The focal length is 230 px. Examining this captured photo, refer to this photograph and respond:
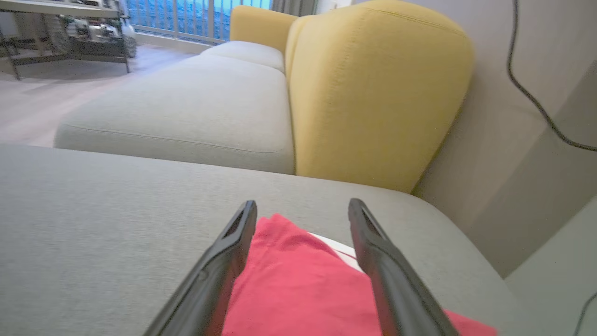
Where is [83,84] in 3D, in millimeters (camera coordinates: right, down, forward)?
(-1503, -585, 1562)

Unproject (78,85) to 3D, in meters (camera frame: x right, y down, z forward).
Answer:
(-1.515, -0.573, 1.534)

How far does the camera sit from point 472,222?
42.4cm

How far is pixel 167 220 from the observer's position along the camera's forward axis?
27.3cm

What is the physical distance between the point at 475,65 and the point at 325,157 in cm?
36.0

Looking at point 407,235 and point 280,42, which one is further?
point 280,42

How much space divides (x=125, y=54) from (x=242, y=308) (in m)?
2.534

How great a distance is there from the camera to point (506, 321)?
0.851 feet

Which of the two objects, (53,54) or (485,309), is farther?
(53,54)

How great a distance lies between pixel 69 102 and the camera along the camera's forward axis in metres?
1.311

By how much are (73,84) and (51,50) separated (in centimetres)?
94.9

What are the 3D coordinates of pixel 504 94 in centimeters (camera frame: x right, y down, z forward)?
(36.1, -12.9, 39.1)

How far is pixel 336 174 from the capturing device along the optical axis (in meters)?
0.546

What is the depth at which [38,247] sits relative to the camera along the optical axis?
21.2 centimetres

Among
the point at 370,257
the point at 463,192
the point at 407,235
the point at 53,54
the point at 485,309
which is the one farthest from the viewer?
the point at 53,54

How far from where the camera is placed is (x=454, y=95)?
45.2 centimetres

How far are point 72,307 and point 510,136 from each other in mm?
593

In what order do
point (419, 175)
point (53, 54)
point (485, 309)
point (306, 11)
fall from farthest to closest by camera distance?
point (306, 11)
point (53, 54)
point (419, 175)
point (485, 309)

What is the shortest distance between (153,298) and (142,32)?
412.5 centimetres

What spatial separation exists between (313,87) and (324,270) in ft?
1.456

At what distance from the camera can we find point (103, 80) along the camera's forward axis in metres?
1.684

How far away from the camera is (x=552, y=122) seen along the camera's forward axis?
316mm

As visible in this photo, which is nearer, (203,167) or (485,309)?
(485,309)
